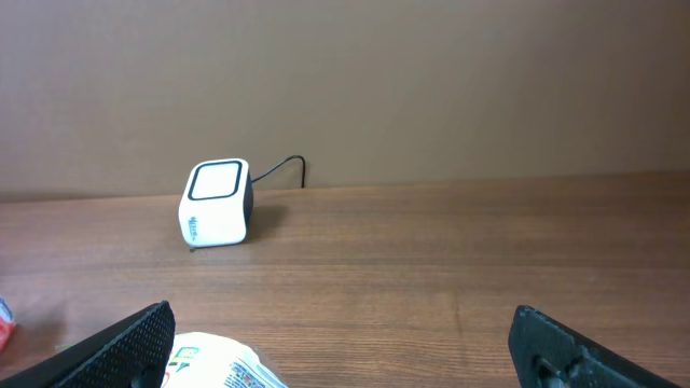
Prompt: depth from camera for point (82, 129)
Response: I'd estimate 63 centimetres.

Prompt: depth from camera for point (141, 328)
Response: I'd estimate 8 centimetres.

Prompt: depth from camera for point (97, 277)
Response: I'd estimate 44 centimetres.

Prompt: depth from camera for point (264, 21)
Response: I'd estimate 53 centimetres.

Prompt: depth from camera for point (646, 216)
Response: I'd estimate 46 centimetres.

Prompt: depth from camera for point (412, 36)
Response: I'd estimate 52 centimetres.

